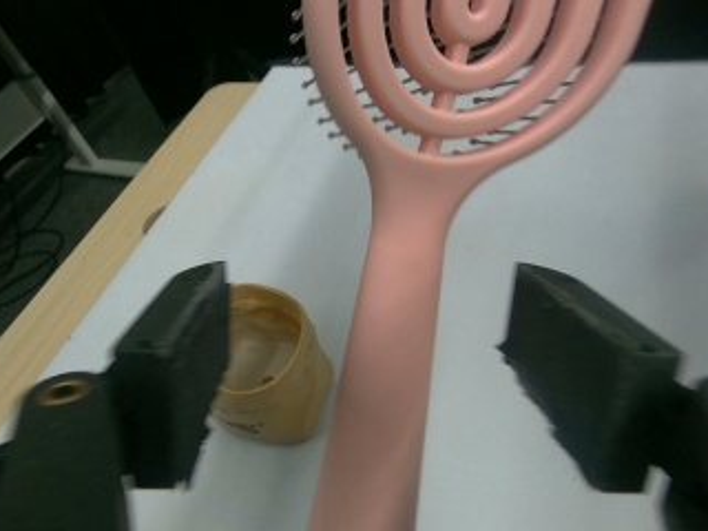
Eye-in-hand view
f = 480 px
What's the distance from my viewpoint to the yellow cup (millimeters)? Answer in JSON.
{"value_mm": 242}
